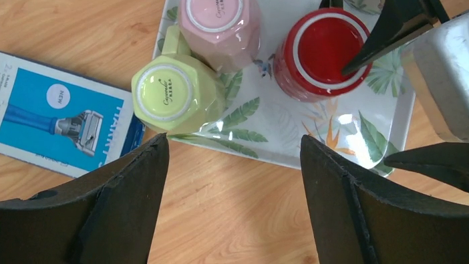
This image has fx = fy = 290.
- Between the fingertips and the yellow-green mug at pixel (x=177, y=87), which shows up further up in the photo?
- The yellow-green mug at pixel (x=177, y=87)
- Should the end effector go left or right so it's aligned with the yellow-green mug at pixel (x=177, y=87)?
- Left
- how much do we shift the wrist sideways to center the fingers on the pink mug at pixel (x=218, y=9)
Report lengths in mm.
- Left 14 millimetres
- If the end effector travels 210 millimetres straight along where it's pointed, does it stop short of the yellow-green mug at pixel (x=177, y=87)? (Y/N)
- N
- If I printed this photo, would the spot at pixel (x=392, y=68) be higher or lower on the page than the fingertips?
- Higher
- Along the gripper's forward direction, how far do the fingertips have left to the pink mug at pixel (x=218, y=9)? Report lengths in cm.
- 13.5 centimetres
